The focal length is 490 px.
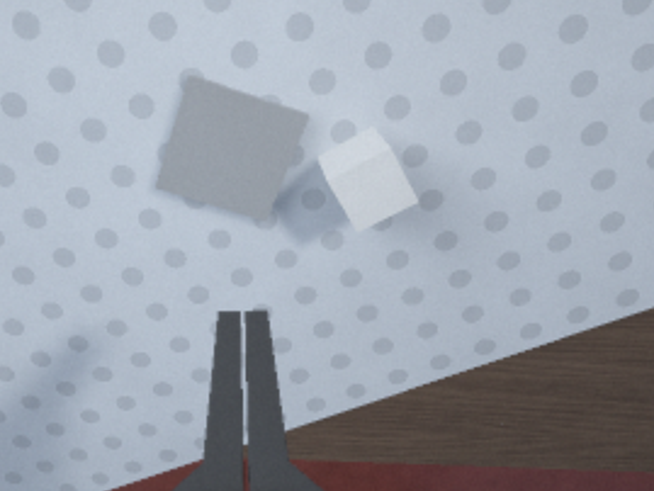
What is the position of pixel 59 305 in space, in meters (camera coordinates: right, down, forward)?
(-0.138, 0.031, 0.233)

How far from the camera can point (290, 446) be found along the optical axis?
0.31 meters

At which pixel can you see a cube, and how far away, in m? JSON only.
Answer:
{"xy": [368, 178], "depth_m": 0.195}

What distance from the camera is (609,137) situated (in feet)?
0.77

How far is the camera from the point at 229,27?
179mm

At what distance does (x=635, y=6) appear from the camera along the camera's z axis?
0.20m

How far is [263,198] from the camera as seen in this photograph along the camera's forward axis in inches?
8.51

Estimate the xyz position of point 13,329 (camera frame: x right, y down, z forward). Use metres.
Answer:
(-0.166, 0.045, 0.236)

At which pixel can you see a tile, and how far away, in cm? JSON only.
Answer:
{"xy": [229, 149], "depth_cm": 20.1}

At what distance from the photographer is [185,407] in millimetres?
282

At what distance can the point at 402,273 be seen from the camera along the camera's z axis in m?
0.26

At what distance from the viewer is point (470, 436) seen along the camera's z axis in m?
0.33
